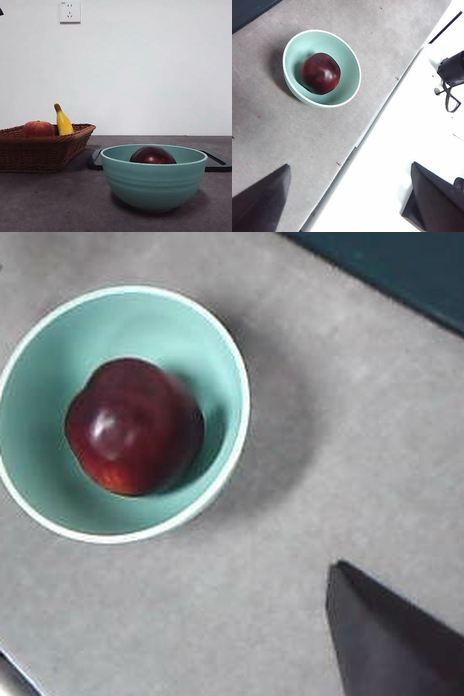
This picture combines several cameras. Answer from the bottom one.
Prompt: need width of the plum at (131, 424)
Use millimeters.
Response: Approximately 58 millimeters.

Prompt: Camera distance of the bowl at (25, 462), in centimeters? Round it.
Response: The depth is 35 centimeters.

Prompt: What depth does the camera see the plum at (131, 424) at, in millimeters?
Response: Close to 325 millimeters.

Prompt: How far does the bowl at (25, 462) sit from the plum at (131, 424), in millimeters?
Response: Around 58 millimeters.

